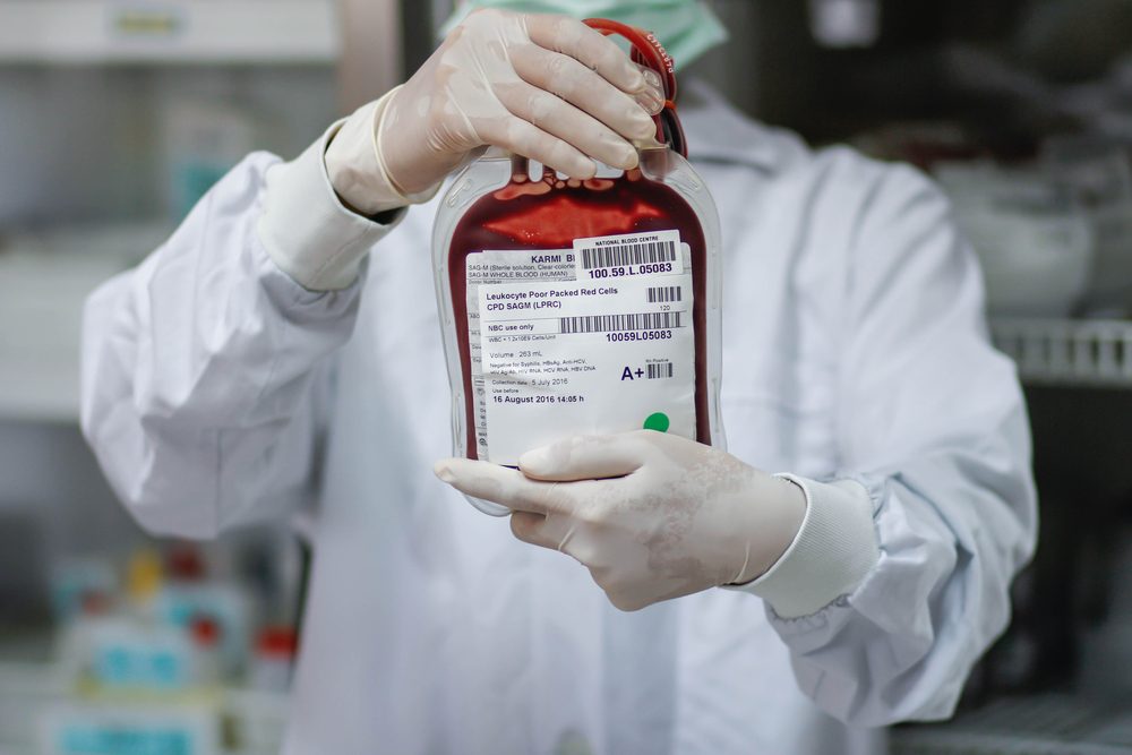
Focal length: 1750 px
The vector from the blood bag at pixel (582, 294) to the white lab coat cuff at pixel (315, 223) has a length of 19.7cm.
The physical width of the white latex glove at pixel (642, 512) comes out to 8.6cm.
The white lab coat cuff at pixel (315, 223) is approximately 7.8cm in width.
